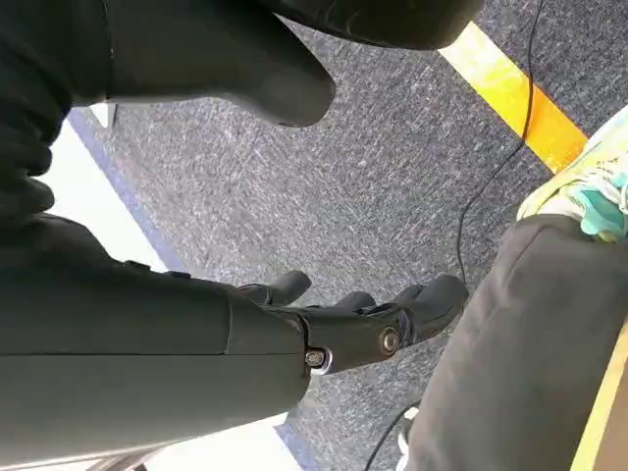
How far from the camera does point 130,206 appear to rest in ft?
5.082

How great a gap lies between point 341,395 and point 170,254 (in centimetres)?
77.1

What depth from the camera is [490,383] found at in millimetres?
501

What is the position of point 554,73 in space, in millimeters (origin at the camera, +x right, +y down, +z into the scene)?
(416, -281, 696)

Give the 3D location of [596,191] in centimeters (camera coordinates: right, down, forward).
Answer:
(39.9, -6.2, 56.5)

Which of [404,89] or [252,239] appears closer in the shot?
[404,89]

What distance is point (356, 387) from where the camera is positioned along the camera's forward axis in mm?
1384

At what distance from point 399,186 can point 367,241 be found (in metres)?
0.175

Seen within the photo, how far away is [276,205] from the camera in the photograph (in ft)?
3.791

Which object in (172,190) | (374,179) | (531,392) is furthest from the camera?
(172,190)

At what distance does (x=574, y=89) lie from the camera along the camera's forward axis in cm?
68.7

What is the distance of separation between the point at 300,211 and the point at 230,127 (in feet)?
0.941

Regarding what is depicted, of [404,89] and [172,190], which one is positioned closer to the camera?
[404,89]

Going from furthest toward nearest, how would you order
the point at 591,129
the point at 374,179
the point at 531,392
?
the point at 374,179
the point at 591,129
the point at 531,392

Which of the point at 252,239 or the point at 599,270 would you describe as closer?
the point at 599,270

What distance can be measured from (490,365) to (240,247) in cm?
91.8

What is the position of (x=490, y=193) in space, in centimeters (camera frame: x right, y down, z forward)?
(35.4, -8.4, 82.5)

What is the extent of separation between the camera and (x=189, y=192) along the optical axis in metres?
1.331

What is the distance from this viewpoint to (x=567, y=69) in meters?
0.682

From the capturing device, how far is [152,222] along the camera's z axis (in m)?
1.513

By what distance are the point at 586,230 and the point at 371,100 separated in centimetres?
50.7

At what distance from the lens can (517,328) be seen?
1.679 feet

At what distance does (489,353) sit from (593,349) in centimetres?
11.8
